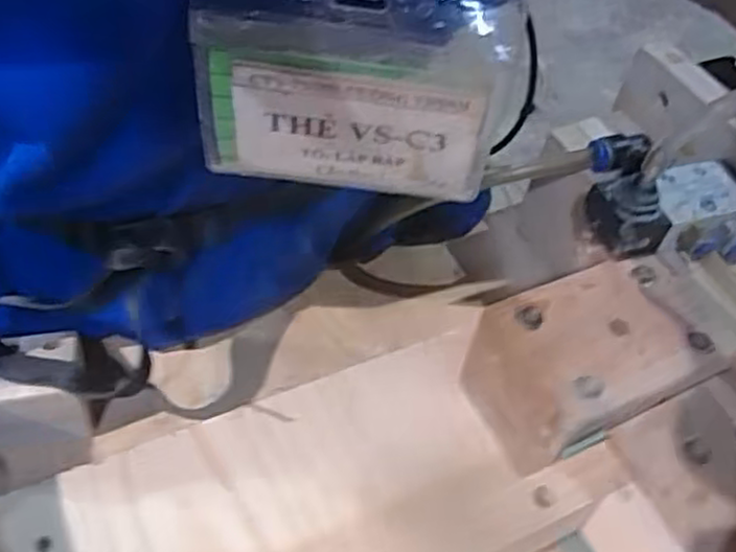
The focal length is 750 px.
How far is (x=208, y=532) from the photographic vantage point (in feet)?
1.105

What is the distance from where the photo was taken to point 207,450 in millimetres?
365

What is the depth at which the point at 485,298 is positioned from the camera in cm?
46.0

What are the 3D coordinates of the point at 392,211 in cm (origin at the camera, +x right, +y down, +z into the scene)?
(1.4, -3.7, 43.7)

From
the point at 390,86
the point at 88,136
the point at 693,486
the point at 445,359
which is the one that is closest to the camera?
the point at 390,86

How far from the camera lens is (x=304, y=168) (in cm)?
27.6

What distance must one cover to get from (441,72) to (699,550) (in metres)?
0.213

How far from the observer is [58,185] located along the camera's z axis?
295mm

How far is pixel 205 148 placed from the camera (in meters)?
0.273

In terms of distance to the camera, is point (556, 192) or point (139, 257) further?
point (556, 192)

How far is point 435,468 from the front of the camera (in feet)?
1.210

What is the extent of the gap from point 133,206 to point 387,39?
149 millimetres

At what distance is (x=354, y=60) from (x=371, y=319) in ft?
0.735

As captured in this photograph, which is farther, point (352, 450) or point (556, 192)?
point (556, 192)

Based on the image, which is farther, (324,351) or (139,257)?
(324,351)

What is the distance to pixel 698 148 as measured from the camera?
16.38 inches

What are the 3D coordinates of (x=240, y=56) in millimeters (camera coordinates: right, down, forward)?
(-41, -70, 239)

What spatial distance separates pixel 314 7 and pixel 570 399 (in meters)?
0.192

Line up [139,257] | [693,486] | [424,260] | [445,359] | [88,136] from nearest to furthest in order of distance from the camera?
[88,136] → [693,486] → [139,257] → [445,359] → [424,260]

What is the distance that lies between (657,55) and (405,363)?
223 millimetres

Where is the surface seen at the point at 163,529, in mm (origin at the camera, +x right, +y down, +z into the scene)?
(-93, 115, 337)

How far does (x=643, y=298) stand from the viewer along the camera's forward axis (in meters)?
0.355

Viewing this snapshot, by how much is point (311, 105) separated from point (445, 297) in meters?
0.227
